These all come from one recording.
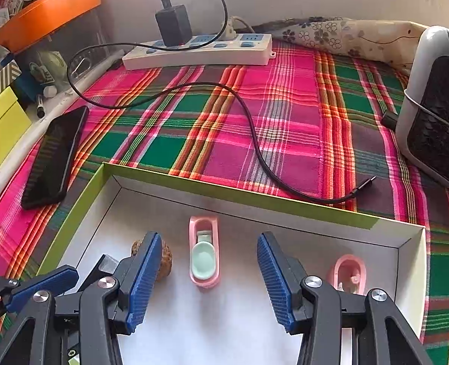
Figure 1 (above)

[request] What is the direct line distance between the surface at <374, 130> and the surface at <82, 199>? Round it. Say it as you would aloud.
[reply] Twenty-eight centimetres.
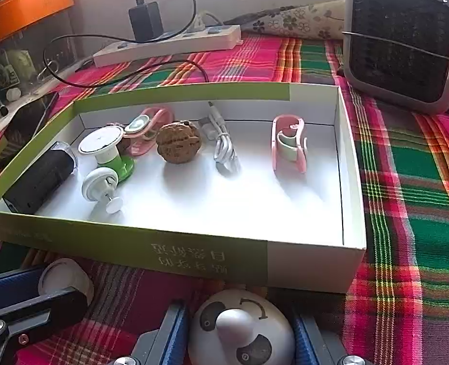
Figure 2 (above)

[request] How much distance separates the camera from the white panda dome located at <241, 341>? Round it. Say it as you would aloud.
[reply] Nine centimetres.
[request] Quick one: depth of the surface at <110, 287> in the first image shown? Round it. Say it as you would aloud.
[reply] Seven centimetres.
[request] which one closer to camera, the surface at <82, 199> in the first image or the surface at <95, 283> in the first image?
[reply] The surface at <95, 283> in the first image.
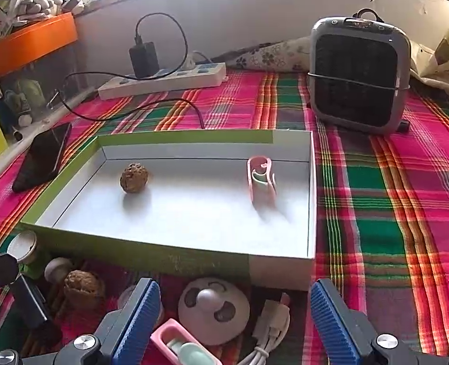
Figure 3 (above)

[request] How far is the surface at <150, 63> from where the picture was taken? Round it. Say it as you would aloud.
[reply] Fifty-one centimetres.
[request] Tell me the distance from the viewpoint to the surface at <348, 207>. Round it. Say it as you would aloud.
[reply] Twenty-three centimetres.
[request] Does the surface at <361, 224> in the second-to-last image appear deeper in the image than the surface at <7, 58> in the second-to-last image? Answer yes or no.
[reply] No.
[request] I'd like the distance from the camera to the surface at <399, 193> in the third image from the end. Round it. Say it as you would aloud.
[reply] Sixteen centimetres.
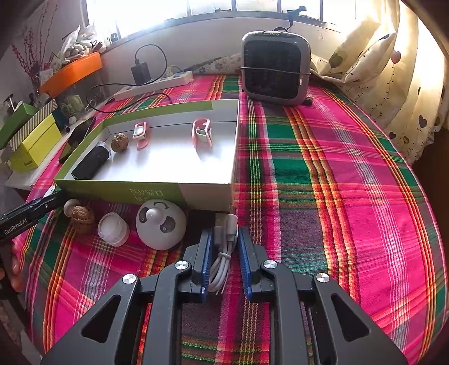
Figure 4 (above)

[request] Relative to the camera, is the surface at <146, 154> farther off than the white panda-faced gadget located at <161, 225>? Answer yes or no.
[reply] Yes.
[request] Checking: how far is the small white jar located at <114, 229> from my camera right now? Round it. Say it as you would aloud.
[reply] Twelve centimetres.
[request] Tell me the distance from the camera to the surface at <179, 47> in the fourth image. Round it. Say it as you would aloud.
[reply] Forty-one centimetres.
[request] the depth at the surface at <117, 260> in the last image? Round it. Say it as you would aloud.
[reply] Twelve centimetres.
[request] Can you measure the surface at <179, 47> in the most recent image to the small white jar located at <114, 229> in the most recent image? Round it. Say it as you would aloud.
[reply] Fifty-seven centimetres.
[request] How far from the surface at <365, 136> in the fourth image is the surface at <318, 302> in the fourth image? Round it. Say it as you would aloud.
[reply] Twenty-eight centimetres.
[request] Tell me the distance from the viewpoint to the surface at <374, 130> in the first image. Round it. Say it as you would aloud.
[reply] Twenty centimetres.
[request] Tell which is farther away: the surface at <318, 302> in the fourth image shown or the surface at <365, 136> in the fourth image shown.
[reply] The surface at <365, 136> in the fourth image shown.
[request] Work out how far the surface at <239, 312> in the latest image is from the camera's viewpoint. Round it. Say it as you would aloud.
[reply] Nine centimetres.
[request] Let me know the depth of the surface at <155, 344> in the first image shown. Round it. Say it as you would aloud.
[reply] Twelve centimetres.
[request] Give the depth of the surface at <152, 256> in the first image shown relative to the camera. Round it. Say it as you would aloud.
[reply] Ten centimetres.
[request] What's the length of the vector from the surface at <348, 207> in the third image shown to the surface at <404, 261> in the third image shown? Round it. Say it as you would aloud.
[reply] Seven centimetres.
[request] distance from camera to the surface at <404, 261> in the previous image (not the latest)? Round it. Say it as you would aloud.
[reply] Eighteen centimetres.
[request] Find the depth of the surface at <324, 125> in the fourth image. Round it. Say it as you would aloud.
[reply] Twenty-two centimetres.
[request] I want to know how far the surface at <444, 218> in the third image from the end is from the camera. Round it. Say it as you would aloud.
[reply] Fourteen centimetres.
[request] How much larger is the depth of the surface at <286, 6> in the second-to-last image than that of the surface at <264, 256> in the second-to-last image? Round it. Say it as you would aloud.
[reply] Thirty-four centimetres.
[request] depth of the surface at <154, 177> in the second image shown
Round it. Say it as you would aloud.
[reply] Twenty centimetres.
